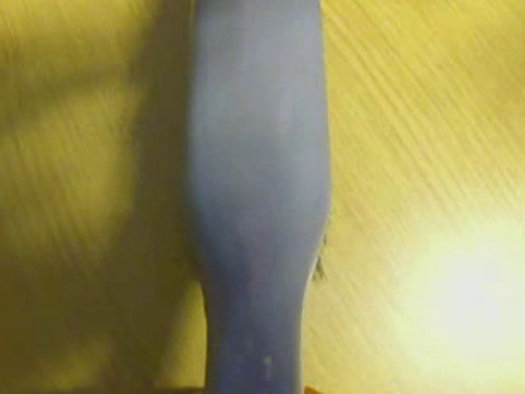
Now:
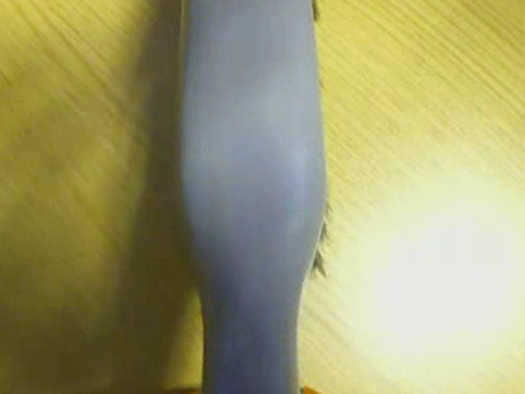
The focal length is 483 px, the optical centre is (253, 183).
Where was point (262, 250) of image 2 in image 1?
moved
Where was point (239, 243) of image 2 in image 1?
moved
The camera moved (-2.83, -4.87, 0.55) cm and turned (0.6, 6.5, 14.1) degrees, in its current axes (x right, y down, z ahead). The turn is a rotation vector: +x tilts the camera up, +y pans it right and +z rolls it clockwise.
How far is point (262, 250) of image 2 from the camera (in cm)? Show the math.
In image 1: it moved, so can't triangulate
Estimated depth ≈ 10.0 cm
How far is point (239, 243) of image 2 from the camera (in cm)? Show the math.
In image 1: it moved, so can't triangulate
Estimated depth ≈ 10.0 cm
